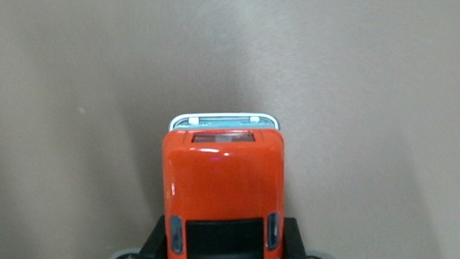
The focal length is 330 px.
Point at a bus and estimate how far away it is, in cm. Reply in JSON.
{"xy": [222, 158], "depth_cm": 11.6}
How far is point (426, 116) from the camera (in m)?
0.212
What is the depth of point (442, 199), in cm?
21.7
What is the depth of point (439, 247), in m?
0.220
